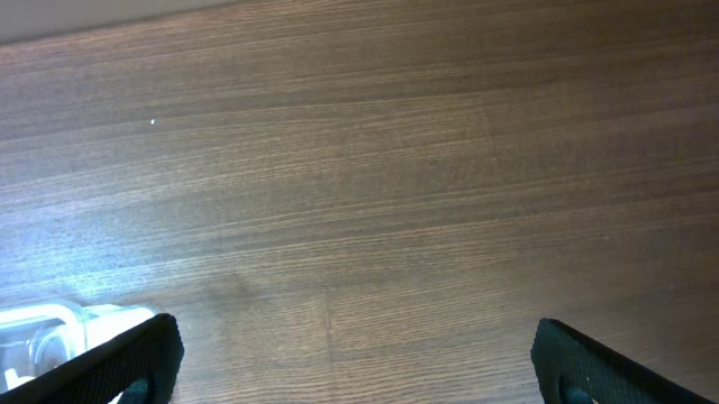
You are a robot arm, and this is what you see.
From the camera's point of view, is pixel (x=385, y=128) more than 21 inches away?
No.
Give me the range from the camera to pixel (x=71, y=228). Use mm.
313
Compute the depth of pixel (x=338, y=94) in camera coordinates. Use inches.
13.2
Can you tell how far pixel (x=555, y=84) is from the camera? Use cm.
33.8
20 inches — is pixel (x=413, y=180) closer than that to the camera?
Yes.
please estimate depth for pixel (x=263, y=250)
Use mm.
310
